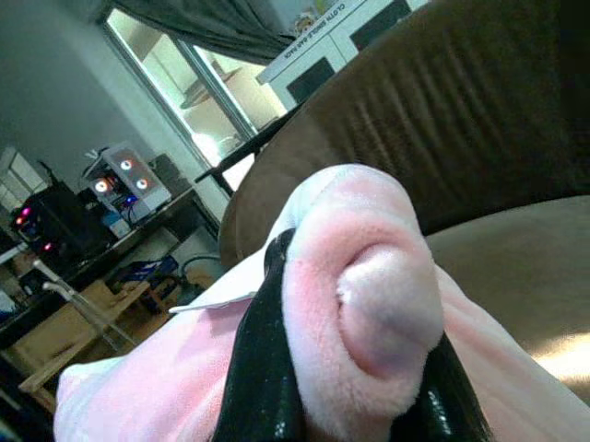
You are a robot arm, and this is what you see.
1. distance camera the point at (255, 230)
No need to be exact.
approx. 0.70 meters
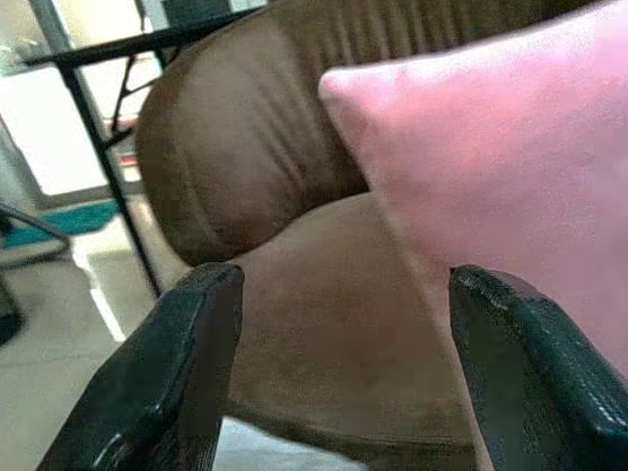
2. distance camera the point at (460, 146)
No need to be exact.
approx. 0.21 meters
